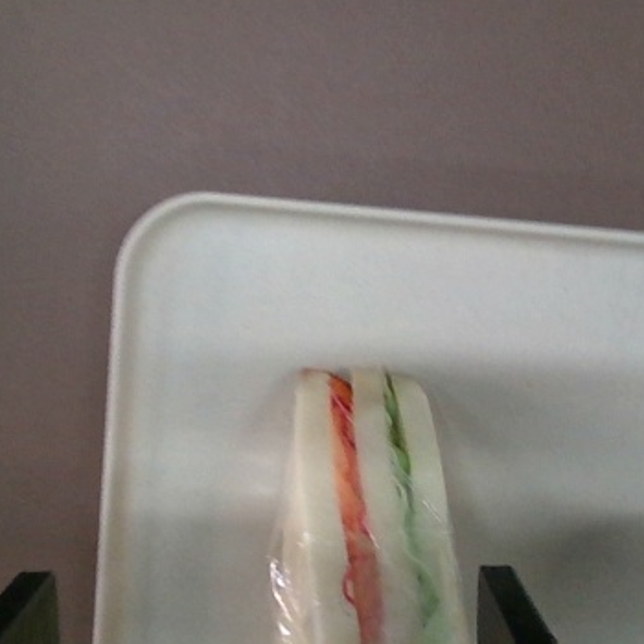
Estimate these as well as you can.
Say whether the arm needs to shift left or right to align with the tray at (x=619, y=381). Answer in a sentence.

Aligning the TCP with the tray at (x=619, y=381) requires a shift to the right.

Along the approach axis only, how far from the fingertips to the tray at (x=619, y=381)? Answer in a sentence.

Counting only the direction the gripper points, the tray at (x=619, y=381) is ahead of the jaw tips by 10.4 cm.

